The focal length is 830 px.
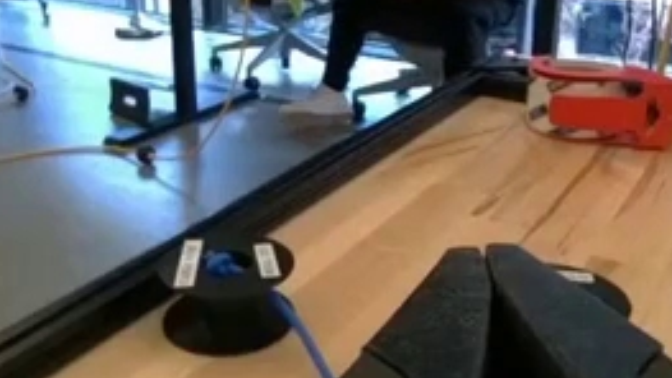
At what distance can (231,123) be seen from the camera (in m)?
3.301

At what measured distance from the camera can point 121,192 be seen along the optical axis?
2701 millimetres

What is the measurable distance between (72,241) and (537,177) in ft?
6.489

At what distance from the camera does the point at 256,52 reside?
12.840 ft

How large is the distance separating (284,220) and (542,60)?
32.7 centimetres

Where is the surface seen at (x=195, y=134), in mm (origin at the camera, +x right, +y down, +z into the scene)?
(-533, -213, 3210)

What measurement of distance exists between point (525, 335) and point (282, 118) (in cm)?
330.1

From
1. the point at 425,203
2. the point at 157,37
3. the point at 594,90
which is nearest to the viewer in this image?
the point at 425,203

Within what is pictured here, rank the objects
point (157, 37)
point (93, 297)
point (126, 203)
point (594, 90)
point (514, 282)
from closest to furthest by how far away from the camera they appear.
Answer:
point (514, 282)
point (93, 297)
point (594, 90)
point (126, 203)
point (157, 37)

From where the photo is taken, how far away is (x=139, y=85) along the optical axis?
340.5cm

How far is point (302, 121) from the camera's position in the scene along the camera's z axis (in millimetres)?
3325

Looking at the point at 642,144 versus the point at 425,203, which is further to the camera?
the point at 642,144

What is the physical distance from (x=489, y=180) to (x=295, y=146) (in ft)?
8.110

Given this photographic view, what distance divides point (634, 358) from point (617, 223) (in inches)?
20.26

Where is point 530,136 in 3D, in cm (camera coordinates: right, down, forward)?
(17.0, -4.6, 71.3)

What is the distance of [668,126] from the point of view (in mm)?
675

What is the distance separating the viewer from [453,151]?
2.231 feet

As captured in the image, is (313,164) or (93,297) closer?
(93,297)

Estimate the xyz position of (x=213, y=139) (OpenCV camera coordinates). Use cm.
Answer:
(-45.6, -19.0, 315.4)

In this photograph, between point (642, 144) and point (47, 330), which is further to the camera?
point (642, 144)

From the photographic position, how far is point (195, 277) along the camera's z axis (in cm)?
42.0

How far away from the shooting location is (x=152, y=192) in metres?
2.705

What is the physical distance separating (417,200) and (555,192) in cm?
10.4
